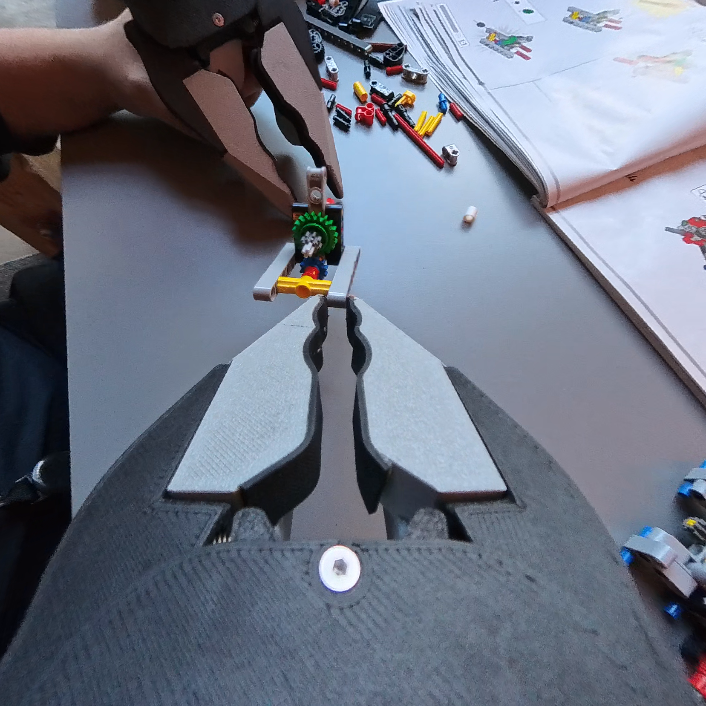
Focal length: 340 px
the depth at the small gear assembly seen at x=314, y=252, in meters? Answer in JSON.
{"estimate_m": 0.152}
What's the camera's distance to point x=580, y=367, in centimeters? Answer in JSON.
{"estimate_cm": 20.8}
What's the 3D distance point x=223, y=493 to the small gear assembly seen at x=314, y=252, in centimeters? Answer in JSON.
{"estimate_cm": 11.4}
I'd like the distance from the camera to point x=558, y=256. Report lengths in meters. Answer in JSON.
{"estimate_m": 0.231}
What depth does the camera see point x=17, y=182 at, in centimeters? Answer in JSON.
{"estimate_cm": 74.6}
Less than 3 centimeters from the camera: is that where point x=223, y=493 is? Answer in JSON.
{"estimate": false}
